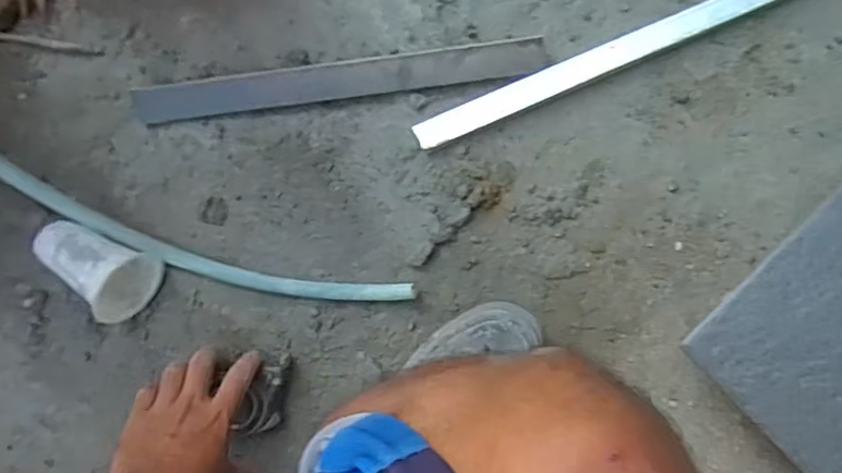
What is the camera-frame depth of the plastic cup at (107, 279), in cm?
59.5
